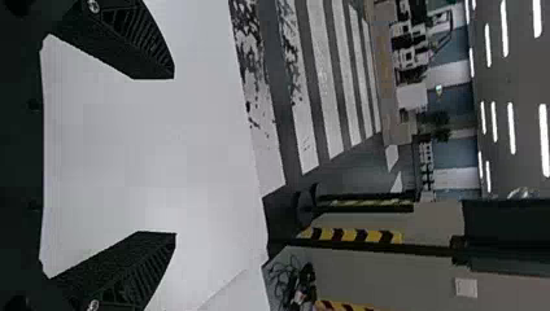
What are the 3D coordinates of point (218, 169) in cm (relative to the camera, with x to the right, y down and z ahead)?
(-11.1, 2.7, 51.7)

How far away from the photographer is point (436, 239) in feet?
6.687

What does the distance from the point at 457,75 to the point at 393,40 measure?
23.264 ft

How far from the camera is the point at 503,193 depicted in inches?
324.50

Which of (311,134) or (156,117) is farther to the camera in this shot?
(311,134)

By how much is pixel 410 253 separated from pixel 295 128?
1.458 metres

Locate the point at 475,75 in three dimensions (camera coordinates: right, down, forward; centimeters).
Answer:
(803.2, -322.5, 1144.8)

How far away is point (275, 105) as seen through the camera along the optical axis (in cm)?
224.1

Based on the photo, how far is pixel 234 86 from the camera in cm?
57.5

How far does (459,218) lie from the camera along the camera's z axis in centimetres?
226.5

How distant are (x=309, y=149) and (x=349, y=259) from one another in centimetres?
104.3

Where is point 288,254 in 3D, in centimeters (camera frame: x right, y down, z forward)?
(7.2, 79.3, 221.8)

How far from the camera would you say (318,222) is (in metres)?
2.661

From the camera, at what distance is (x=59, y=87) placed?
30.9cm

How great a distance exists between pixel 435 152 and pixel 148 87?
1561.5cm

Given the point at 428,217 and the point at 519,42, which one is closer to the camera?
the point at 428,217

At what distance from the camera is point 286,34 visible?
2498 millimetres

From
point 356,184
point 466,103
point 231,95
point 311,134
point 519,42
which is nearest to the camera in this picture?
point 231,95

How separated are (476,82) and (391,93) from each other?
7093mm

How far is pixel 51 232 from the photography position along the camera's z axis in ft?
0.961

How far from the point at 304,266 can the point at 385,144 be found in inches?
180.31

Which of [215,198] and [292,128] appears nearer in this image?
[215,198]

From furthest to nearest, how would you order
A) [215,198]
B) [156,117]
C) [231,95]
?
1. [231,95]
2. [215,198]
3. [156,117]
